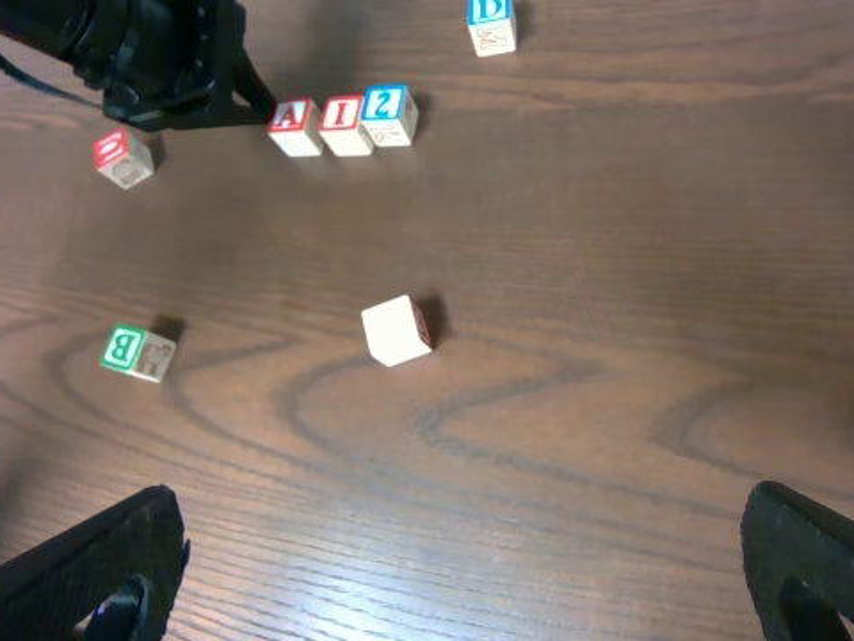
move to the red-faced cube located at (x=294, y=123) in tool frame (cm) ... 12 left; 3 up; 36 forward
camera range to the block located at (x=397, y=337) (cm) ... 34
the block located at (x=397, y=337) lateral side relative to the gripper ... left
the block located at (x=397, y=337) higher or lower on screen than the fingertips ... higher
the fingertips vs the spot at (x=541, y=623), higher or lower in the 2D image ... higher
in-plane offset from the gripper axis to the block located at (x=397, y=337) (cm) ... 3 left; 8 down
